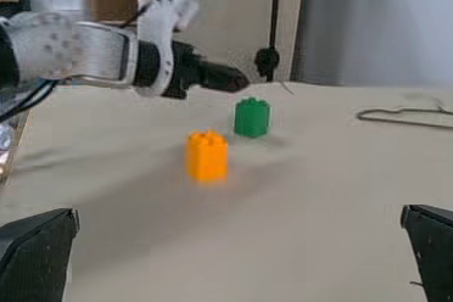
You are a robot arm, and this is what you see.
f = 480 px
width of the green cube seen at column 253, row 112	4.4 cm
the green cube seen at column 253, row 112 camera depth	59.4 cm
